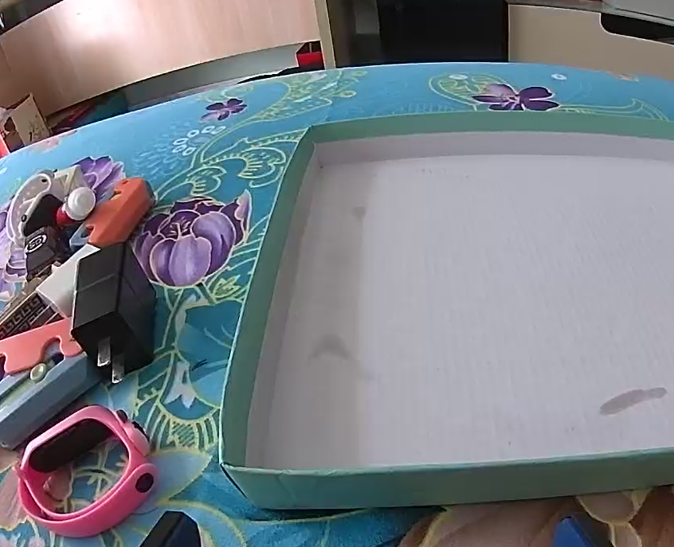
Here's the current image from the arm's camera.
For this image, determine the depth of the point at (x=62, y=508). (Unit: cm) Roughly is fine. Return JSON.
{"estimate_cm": 16}

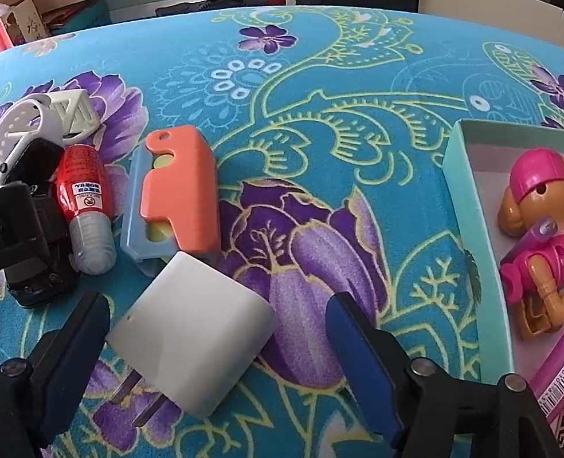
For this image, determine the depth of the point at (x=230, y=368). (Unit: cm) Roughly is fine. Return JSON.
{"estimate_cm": 9}

